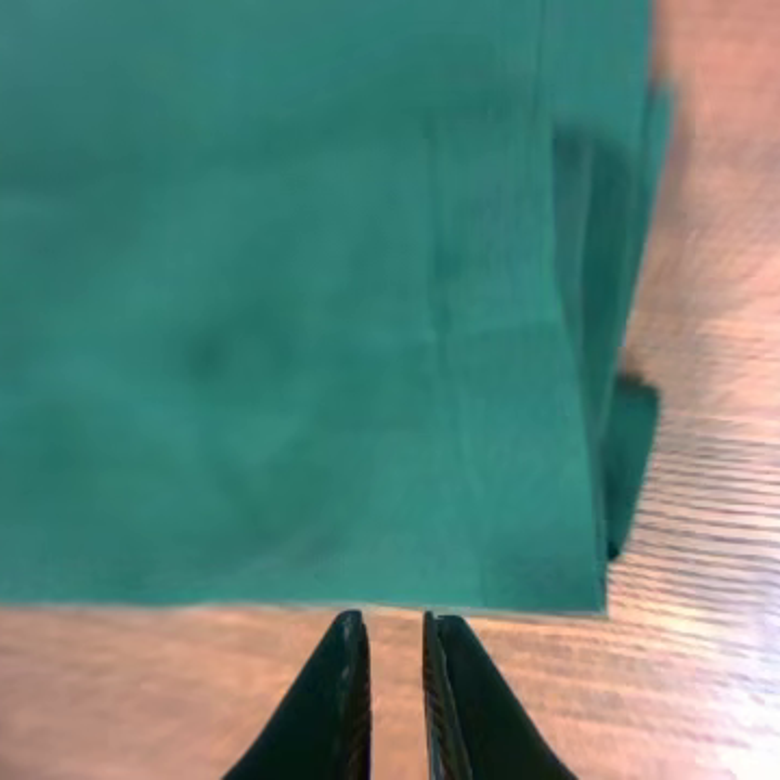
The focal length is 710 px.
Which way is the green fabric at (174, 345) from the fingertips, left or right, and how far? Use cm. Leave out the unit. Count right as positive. -5.9
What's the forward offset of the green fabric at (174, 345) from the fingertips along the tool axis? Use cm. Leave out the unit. 8.9
